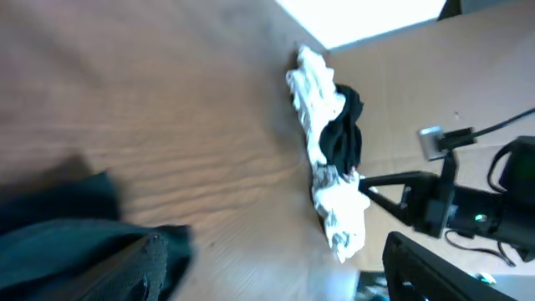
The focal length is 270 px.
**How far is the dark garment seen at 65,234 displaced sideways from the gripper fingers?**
left 93 millimeters

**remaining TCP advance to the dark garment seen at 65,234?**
23 millimeters

